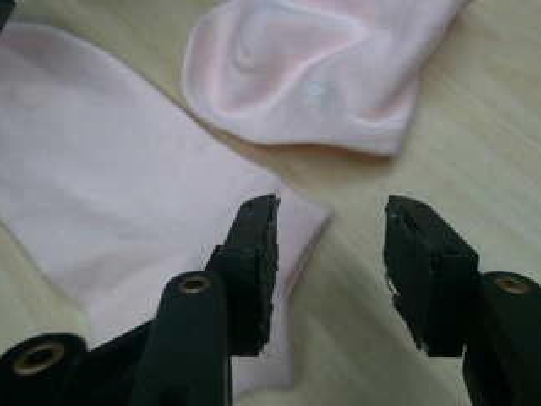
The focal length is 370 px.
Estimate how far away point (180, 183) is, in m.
0.143
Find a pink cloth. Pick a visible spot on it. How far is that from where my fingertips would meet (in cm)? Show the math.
Where the fingertips would meet: pixel (329, 224), depth: about 11.2 cm
Pink cloth: pixel (112, 186), depth: about 14.6 cm
Ahead = object depth - fingertip depth = 14.6 - 11.2 = 3.4 cm
Right of the fingertips: about -8.4 cm
Down from the fingertips: about -1.3 cm
Distance = sqrt(ahead^2 + right^2 + down^2) = sqrt(3.4^2 + (-8.4)^2 + (-1.3)^2) = 9.2 cm
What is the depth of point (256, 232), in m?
0.079
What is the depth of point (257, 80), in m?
0.147
